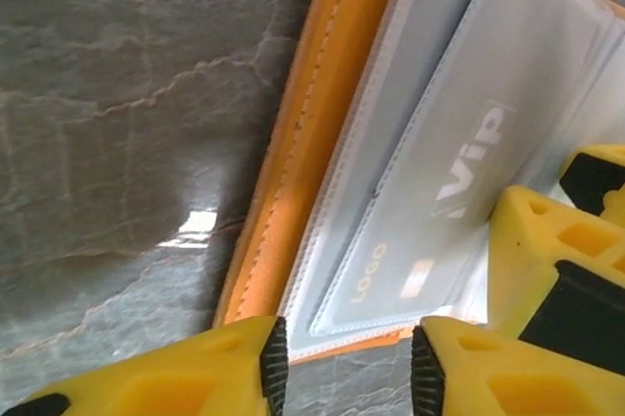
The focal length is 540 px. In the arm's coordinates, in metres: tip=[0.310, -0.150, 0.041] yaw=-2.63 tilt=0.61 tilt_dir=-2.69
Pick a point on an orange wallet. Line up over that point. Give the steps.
Orange wallet: at (309, 114)
Going straight down, the gripper lands at: (293, 277)
Offset right in the image ≈ 0.007 m
Offset up in the image ≈ 0.034 m
Image right, in the arm's axes = (cos(yaw), sin(yaw)) = (cos(-2.63), sin(-2.63)) = (-0.872, -0.490)
Image up, in the arm's axes = (-sin(yaw), cos(yaw)) = (0.490, -0.872)
Move = offset right * image right + offset up * image up = 0.007 * (-0.872, -0.490) + 0.034 * (0.490, -0.872) = (0.011, -0.033) m
Target = tip + move = (0.310, -0.150) + (0.011, -0.033) = (0.321, -0.183) m
Distance to move = sqrt(0.011^2 + (-0.033)^2) = 0.035 m
Already lined up (within 0.02 m)? 0.035 >= 0.02, so no
